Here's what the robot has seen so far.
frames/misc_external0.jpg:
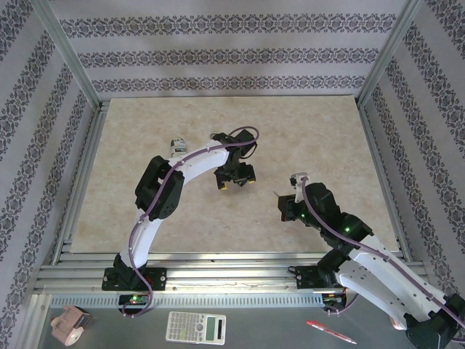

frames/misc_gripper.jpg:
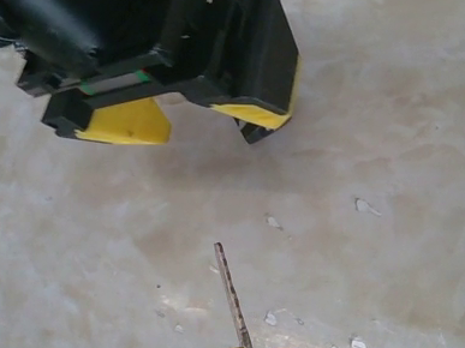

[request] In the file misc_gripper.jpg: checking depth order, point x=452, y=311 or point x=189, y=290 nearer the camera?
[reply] point x=452, y=311
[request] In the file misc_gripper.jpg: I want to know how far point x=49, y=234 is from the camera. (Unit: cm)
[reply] 33.8 cm
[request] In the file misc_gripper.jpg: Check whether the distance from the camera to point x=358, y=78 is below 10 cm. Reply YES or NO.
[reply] NO
